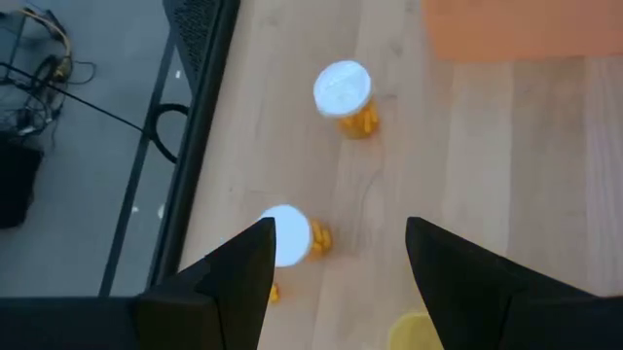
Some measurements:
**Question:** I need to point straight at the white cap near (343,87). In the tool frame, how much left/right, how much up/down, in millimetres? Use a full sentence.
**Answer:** It's 11 millimetres to the right and 39 millimetres up in the gripper's frame.

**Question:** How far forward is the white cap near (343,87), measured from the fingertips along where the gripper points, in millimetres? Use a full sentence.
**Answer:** To be level with the white cap near (343,87), the gripper must still advance 149 millimetres.

